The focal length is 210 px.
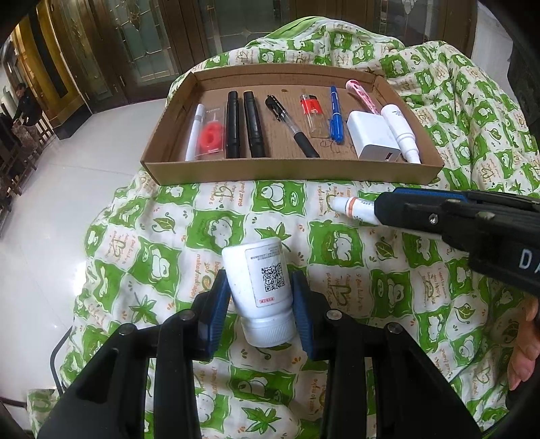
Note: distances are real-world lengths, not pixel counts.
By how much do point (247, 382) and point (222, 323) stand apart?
0.06 metres

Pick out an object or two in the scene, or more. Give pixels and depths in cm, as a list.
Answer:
- lighter [312, 112]: 21.0 cm
- white spray bottle [401, 132]: 18.1 cm
- black pen [291, 126]: 20.5 cm
- blue pen [334, 114]: 21.0 cm
- green-and-white quilt [152, 256]: 14.4 cm
- white charger [373, 136]: 17.0 cm

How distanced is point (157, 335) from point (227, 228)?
101 millimetres

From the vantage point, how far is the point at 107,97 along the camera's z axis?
1.33 meters

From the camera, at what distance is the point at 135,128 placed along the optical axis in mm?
1117

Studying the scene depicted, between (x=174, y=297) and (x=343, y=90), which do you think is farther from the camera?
(x=343, y=90)

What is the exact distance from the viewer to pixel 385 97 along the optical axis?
0.745ft

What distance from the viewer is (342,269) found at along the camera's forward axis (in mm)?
143

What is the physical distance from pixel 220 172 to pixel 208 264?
7.6cm

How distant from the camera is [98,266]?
0.447ft

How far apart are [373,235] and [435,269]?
74 mm

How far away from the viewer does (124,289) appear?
0.416 ft

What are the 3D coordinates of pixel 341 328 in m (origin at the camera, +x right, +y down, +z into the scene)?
(0.031, 0.041, 0.068)

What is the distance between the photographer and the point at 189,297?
0.13m

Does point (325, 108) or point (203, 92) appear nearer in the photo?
point (325, 108)

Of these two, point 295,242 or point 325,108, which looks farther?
point 325,108

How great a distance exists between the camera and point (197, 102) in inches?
10.06

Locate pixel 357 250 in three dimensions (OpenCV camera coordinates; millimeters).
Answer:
(76, 22, 149)
